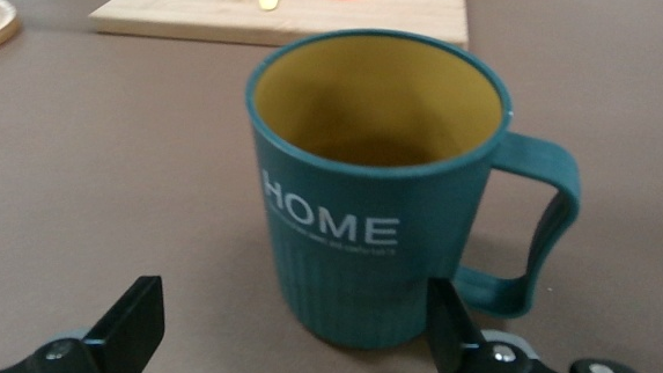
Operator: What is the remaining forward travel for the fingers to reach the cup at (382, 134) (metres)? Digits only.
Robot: 0.031
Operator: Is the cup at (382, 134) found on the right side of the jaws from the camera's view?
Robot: Yes.
